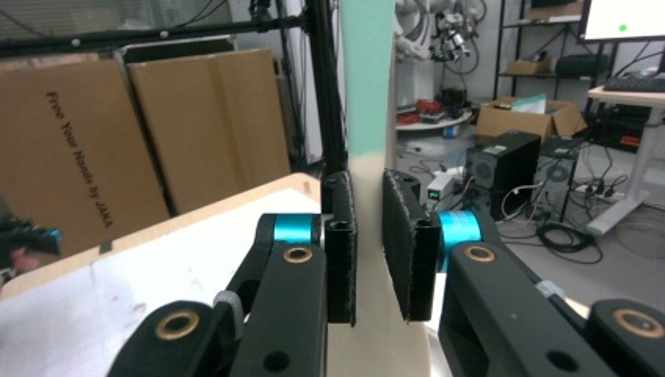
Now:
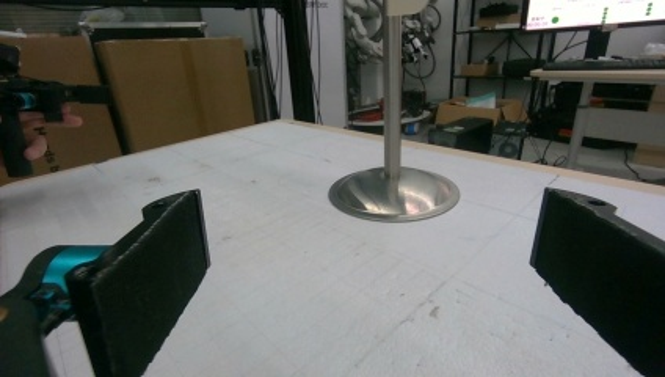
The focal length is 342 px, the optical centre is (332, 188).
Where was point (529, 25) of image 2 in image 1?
[589, 34]
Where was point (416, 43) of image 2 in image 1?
[457, 39]
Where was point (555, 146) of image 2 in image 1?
[616, 157]
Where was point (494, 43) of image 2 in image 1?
[548, 36]
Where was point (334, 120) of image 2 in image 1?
hidden
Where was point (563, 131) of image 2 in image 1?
[626, 139]
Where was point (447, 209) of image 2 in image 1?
out of view
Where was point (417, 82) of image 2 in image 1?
[458, 79]
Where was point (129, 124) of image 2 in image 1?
[160, 145]
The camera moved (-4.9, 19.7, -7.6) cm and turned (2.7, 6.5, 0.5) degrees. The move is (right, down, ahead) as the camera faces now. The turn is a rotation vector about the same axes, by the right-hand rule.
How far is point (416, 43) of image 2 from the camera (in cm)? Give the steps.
In image 1: (457, 39)
Lens distortion: small
Corrected for the turn = (457, 39) rotated by (-2.7, -6.5, -0.5) degrees = (412, 62)
Disparity in y = 62 - 43 = 19 px
Pixels from centre = 62 - 188 = -126 px
Depth = (focal length * move down - pixels from centre * move ahead) / disparity = (342 * 19.7 - (-126) * (-7.6)) / 19 = (6737.4 - 957.6) / 19 = 5779.8 / 19 = 304.2 cm
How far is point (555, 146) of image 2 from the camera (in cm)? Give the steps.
In image 1: (616, 157)
Lens distortion: small
Corrected for the turn = (616, 157) rotated by (-2.7, -6.5, -0.5) degrees = (555, 173)
Disparity in y = 173 - 146 = 27 px
Pixels from centre = 173 - 188 = -15 px
Depth = (focal length * move down - pixels from centre * move ahead) / disparity = (342 * 19.7 - (-15) * (-7.6)) / 27 = (6737.4 - 114) / 27 = 6623.4 / 27 = 245.3 cm
